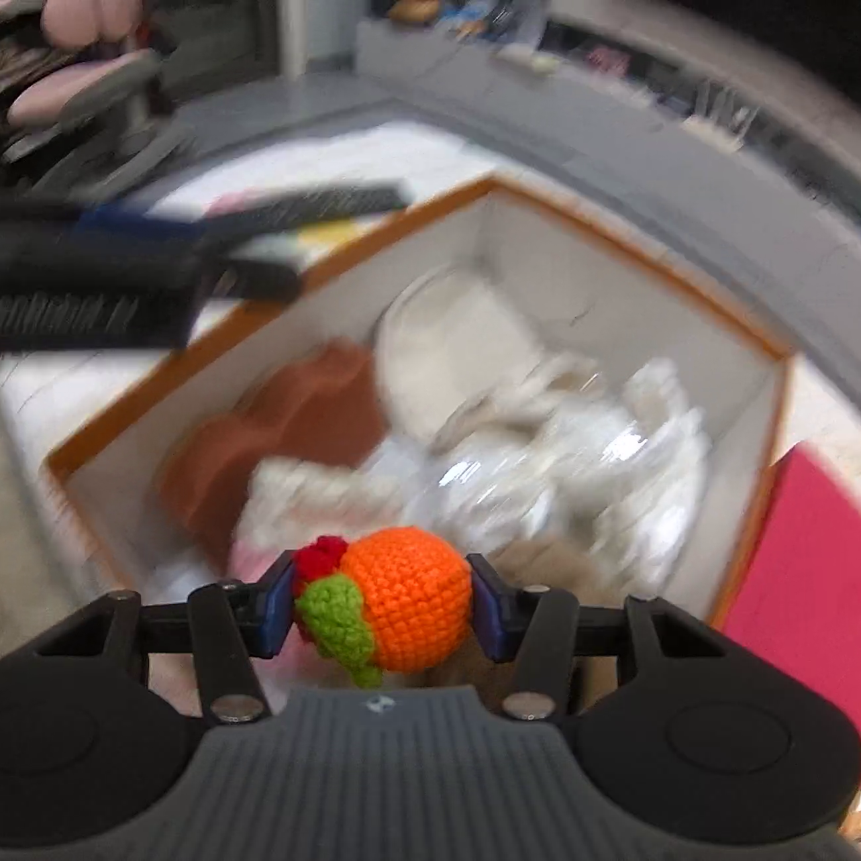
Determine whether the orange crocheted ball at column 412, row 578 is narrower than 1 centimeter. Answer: No.
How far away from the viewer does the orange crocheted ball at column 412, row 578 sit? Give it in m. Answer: 0.104 meters.
